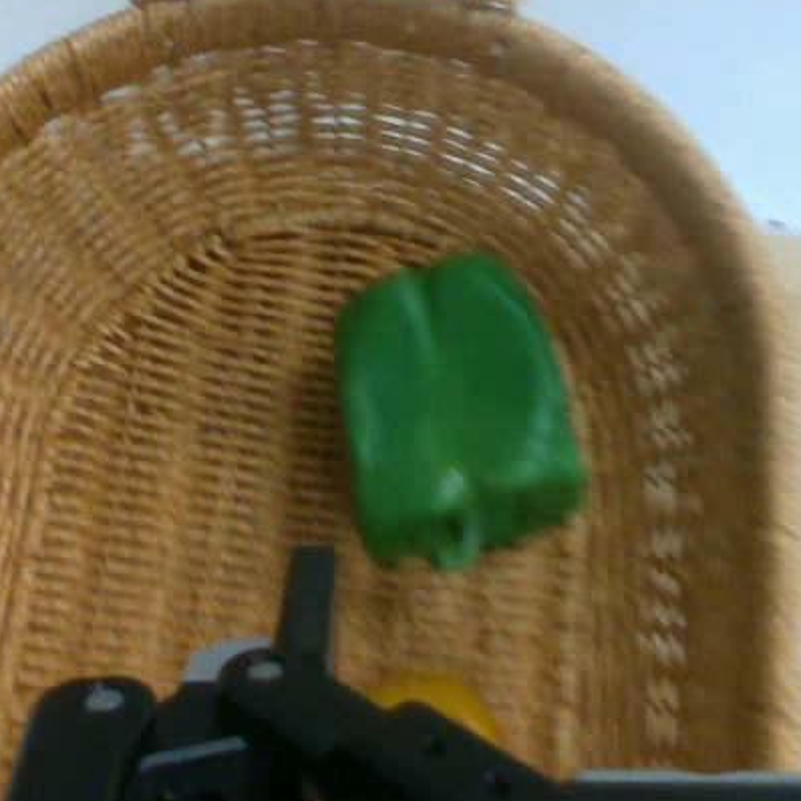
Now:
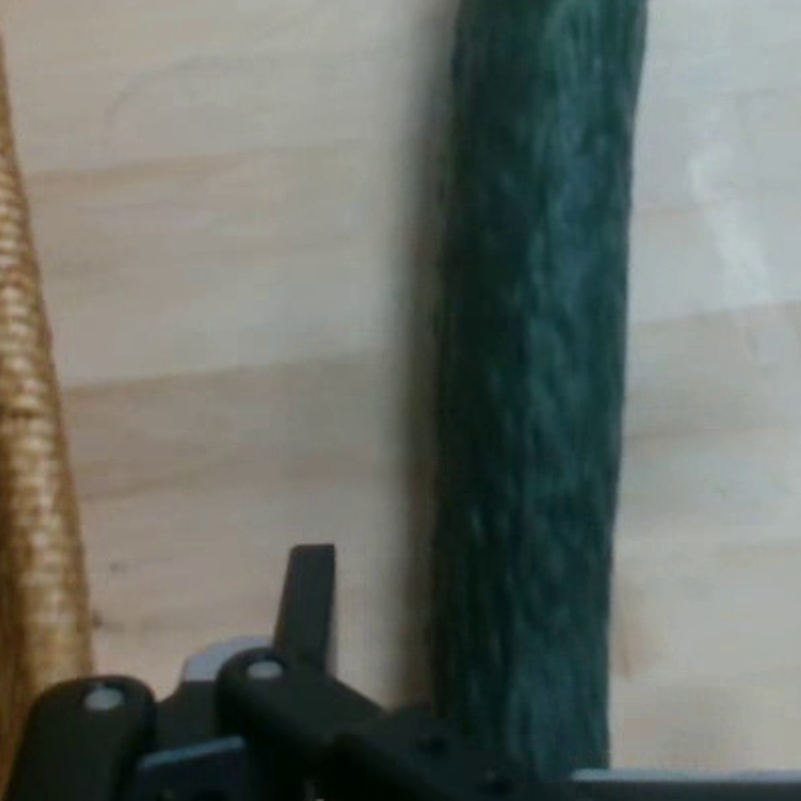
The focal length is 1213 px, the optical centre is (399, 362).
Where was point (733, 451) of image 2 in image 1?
out of view
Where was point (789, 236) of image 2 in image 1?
out of view
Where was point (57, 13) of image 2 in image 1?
hidden
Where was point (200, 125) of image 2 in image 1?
out of view
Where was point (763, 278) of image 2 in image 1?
out of view
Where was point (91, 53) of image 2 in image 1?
hidden
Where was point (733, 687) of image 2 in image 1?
out of view
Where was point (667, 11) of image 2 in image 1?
out of view
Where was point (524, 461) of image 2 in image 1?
out of view
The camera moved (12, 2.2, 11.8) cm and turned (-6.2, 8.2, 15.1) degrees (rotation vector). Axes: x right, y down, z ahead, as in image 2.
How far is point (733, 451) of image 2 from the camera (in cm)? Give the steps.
Same point in image 1: out of view, so can't triangulate
Depth ~ 25.3 cm
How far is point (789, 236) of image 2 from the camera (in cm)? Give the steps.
Same point in image 1: out of view, so can't triangulate
Depth ~ 26.3 cm
